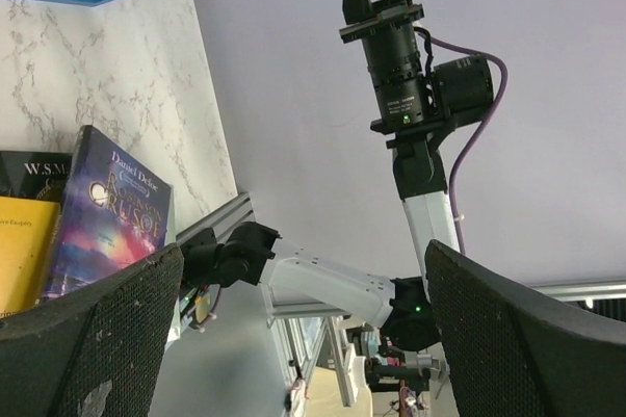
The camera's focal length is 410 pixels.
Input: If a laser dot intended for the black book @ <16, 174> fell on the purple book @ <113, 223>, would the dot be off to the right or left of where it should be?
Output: Right.
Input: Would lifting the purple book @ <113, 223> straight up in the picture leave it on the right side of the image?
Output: No.
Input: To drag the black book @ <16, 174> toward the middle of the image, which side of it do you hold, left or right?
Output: Right.
